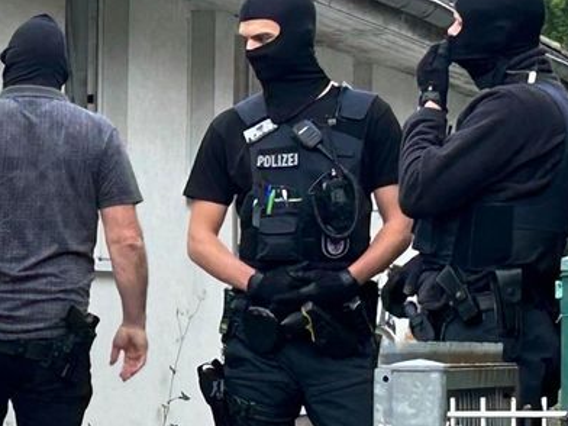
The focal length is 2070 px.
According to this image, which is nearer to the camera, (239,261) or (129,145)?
(239,261)

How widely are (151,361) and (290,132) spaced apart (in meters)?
5.99

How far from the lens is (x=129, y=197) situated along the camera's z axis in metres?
6.78

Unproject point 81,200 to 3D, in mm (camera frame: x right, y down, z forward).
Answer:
(-656, -40, 6700)

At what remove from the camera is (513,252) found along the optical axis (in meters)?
5.52

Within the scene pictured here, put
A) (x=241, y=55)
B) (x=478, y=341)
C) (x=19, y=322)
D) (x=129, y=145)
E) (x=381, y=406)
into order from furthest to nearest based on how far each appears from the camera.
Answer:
(x=241, y=55) > (x=129, y=145) > (x=19, y=322) > (x=478, y=341) > (x=381, y=406)

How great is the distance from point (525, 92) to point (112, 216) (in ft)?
5.77

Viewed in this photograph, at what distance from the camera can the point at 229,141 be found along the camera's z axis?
21.1 feet

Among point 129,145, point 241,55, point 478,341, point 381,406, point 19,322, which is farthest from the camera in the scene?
point 241,55

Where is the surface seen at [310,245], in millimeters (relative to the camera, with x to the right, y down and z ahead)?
(81, 99, 6284)

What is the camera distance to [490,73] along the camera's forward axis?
5692 millimetres

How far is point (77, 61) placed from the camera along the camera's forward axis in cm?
1166

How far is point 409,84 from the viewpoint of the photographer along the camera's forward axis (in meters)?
18.0

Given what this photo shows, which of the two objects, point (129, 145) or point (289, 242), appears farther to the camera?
point (129, 145)

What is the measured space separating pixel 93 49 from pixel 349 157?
5.64m

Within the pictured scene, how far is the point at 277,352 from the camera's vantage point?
622 cm

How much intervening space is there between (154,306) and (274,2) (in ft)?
20.0

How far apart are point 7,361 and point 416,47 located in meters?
9.39

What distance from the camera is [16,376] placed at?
21.6 ft

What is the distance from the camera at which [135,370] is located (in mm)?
6907

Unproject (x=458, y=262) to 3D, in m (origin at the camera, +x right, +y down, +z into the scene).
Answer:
(0.47, 0.13, 5.59)

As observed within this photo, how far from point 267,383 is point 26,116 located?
123 centimetres

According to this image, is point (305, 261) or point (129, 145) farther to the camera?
point (129, 145)
